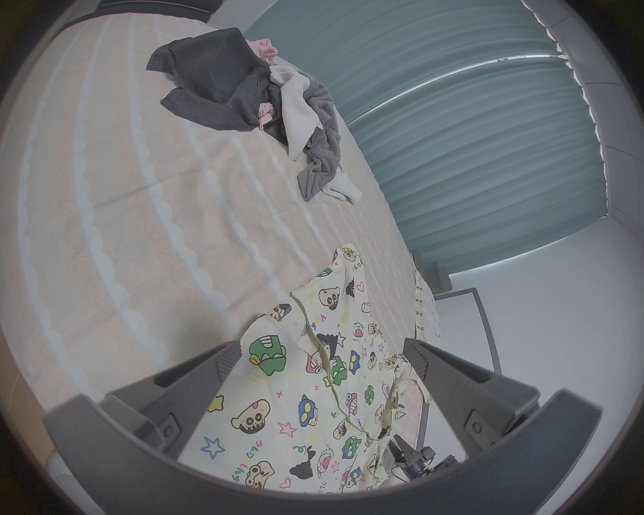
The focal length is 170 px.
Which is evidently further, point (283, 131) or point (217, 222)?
point (283, 131)

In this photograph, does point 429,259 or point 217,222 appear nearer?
point 217,222

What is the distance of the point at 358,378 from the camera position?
309 mm

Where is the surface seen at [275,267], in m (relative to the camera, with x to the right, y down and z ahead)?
(-0.064, 0.014, 0.242)

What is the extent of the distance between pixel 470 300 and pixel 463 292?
108 mm

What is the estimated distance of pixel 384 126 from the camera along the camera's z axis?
3.624ft

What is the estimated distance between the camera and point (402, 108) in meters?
0.98

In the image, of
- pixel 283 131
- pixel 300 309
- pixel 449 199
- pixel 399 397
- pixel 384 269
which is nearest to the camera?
pixel 300 309

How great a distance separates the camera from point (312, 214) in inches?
13.93

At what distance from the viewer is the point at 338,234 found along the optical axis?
1.372ft

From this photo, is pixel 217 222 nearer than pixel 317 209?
Yes

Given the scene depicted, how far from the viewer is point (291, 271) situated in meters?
0.26

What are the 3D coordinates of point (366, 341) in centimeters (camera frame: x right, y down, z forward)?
(10.6, 19.6, 37.2)

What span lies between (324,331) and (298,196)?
252 millimetres

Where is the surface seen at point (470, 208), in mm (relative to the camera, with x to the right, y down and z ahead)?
(1251, -409, 1143)

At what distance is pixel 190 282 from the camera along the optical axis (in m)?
0.15

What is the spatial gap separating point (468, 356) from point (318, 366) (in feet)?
3.78

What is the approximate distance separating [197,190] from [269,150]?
0.614 ft

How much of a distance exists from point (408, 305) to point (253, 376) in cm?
79.9

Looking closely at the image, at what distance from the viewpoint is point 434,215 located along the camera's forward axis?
1.31m

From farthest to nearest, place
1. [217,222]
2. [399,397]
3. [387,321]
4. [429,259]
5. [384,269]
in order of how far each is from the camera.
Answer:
[429,259] > [384,269] > [387,321] > [399,397] > [217,222]

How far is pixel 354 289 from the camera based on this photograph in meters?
0.37

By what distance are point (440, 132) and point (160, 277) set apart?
1642mm
